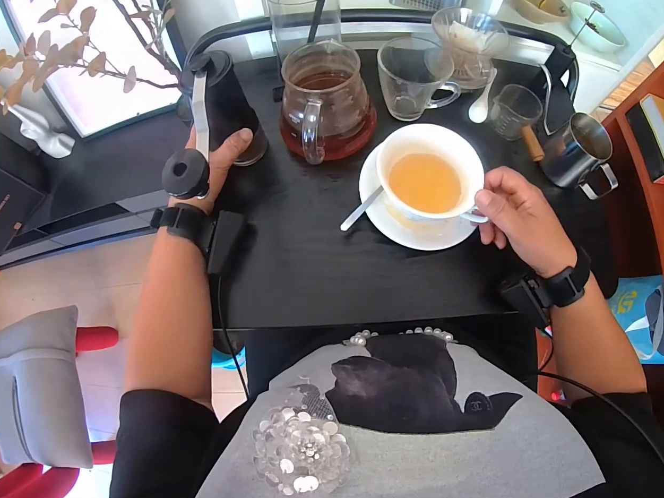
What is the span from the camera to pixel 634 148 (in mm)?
443

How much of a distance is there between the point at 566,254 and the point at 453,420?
18.7cm

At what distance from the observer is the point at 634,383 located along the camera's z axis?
0.691 ft

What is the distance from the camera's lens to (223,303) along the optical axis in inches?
13.88

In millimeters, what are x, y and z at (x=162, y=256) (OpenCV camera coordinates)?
(-165, 5, 286)

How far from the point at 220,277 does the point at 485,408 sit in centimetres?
28.6

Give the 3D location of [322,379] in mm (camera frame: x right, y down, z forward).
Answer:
(-9, 103, 246)

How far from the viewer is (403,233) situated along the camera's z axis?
1.134ft

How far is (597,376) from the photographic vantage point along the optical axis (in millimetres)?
222

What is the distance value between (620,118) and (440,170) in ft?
1.92

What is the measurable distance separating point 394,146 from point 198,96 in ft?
0.61

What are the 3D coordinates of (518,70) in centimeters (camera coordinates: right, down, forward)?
(29.2, -30.1, 41.4)

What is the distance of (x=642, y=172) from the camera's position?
43.1cm

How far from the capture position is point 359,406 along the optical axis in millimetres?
211

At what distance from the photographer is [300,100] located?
306 millimetres

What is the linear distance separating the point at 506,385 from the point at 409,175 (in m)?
0.20

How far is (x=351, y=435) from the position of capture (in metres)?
0.19
